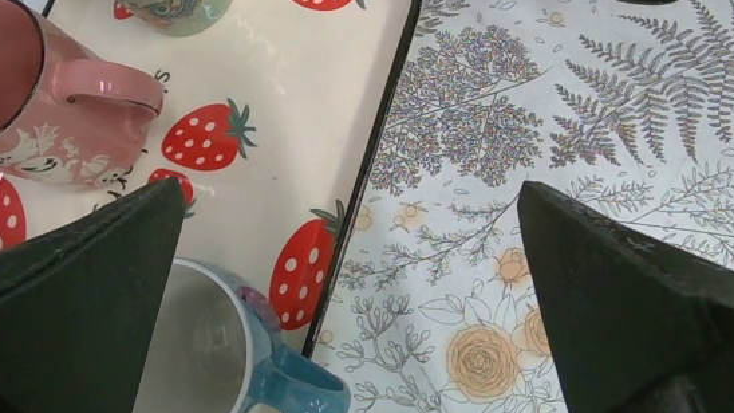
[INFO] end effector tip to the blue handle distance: 139 mm
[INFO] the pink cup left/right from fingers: 209 mm left
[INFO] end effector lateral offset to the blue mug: 76 mm left
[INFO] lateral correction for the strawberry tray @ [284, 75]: left
